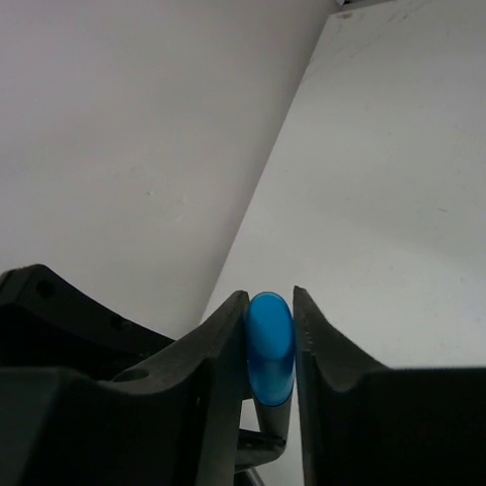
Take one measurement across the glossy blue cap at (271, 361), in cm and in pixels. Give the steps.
Actual size ≈ 4.0 cm
Edges: (267, 292), (274, 405)
Apparent size = √((274 - 267)² + (405 - 292)²) = 113 px
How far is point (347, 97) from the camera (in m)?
0.606
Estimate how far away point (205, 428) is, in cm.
8.1
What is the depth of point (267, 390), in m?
0.131
